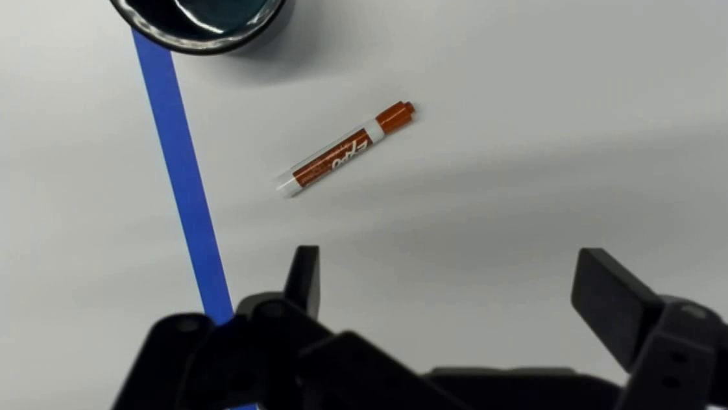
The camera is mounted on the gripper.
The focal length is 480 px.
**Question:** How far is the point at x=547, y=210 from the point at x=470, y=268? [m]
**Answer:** 0.082

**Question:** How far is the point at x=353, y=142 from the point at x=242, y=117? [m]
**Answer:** 0.087

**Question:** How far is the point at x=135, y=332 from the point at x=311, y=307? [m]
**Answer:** 0.338

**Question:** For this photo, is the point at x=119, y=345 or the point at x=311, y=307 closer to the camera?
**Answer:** point at x=311, y=307

